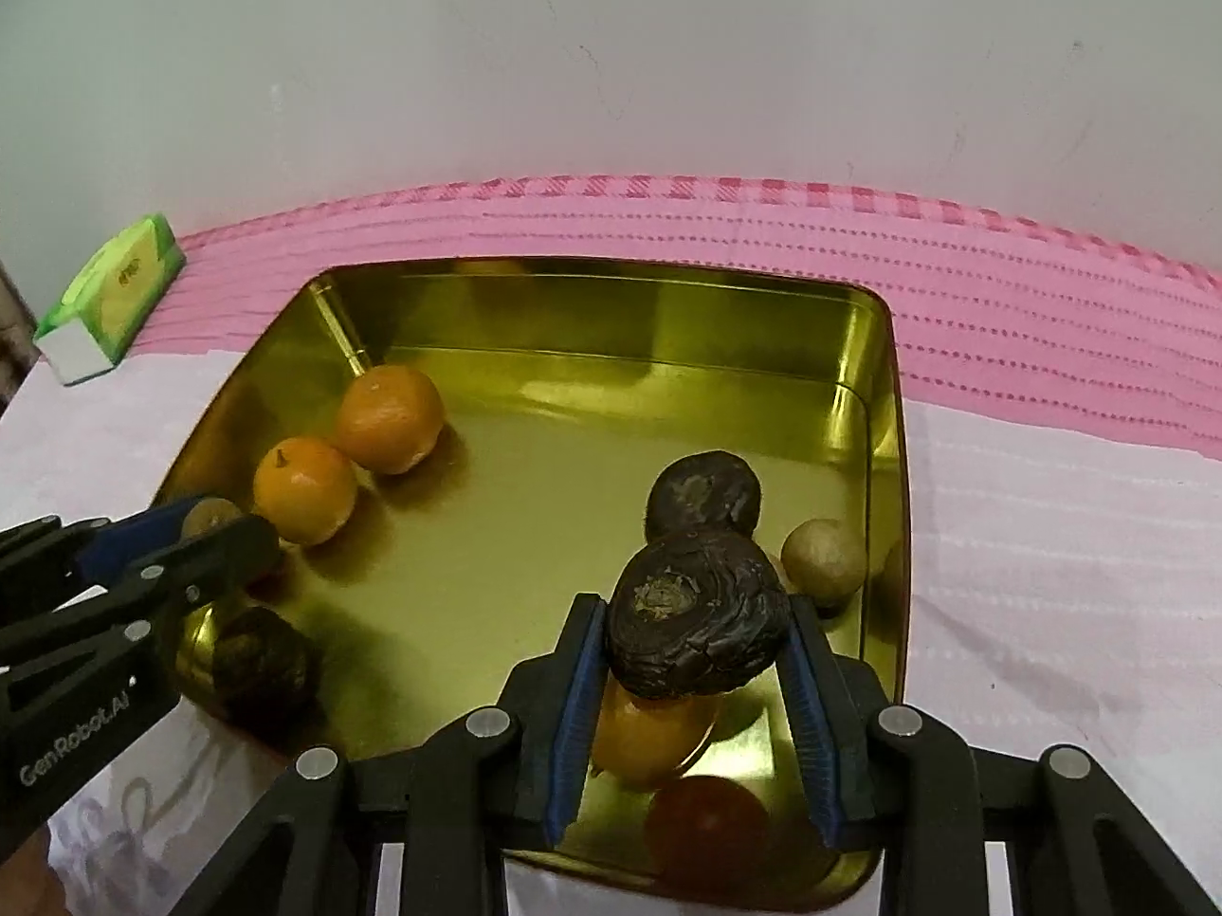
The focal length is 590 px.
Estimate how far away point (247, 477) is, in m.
0.19
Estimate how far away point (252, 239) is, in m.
0.34
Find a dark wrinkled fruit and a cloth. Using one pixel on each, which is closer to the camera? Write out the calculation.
Dark wrinkled fruit: pixel (697, 603), depth: about 10.6 cm
Cloth: pixel (1160, 569), depth: about 16.4 cm
Comparison: 10.6 < 16.4
Answer: dark wrinkled fruit
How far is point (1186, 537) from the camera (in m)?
0.17
